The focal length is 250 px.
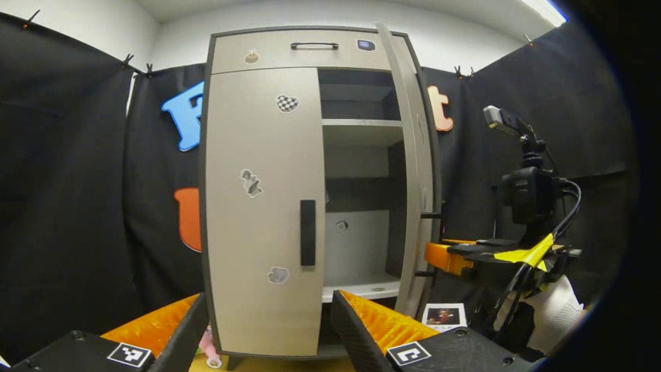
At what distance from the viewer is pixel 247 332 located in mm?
456

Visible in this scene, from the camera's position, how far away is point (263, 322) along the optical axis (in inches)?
18.19

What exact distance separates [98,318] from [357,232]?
1041 mm

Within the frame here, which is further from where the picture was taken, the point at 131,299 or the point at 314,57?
the point at 131,299

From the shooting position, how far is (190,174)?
0.856 m

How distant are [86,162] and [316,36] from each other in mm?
905

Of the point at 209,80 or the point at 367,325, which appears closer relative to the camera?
the point at 367,325

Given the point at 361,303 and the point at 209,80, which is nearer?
the point at 361,303

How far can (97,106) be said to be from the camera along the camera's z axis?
1.910ft

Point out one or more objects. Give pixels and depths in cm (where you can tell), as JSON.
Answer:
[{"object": "grey shoe cabinet", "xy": [285, 50], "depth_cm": 48.3}, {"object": "small pink toy", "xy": [209, 348]}, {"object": "stand", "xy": [524, 179]}, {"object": "photo card", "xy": [443, 315]}, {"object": "dark vertical handle", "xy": [307, 234], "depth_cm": 45.7}, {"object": "shelves", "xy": [362, 133], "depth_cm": 58.8}]

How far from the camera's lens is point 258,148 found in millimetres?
465

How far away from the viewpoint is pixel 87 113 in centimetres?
53.4

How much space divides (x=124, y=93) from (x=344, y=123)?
0.988 meters

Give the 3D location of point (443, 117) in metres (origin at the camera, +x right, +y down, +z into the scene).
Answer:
(0.457, -0.297, 0.860)

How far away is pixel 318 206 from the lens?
483 millimetres

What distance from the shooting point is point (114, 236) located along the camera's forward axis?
2.111 feet

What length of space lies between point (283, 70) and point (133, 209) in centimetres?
85.2

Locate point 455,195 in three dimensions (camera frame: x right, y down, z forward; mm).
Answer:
(487, 37, 856)
